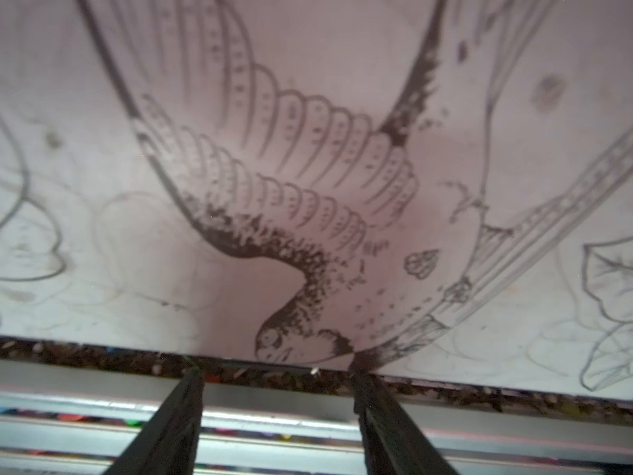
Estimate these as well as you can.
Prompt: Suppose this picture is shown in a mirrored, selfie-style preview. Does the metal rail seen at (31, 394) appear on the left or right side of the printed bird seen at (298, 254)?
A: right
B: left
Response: A

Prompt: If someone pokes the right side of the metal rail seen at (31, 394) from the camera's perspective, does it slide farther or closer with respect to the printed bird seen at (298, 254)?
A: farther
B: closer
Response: A

